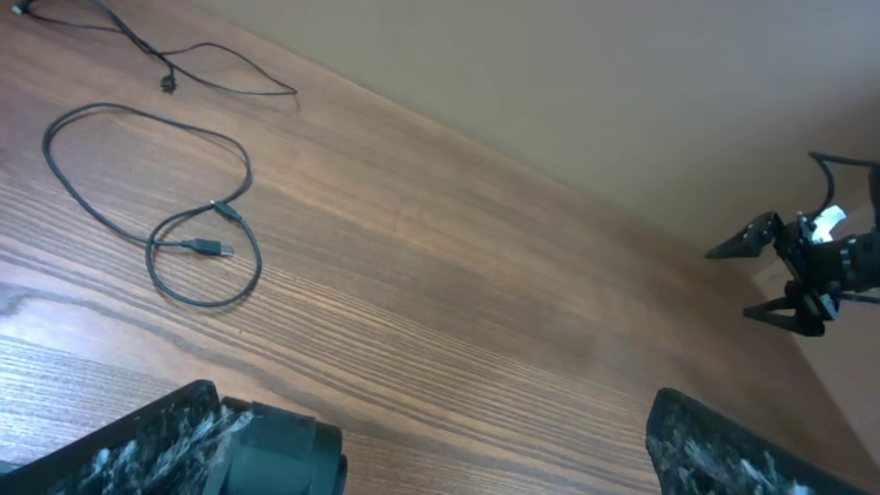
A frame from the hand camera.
**what sideways move puts the gripper in line with the small plug at (212, 248)? [cm]**
Left: 23.5cm.

**I need the approach-axis distance from the fingertips to the small plug at (212, 248). [cm]**
33.9cm.

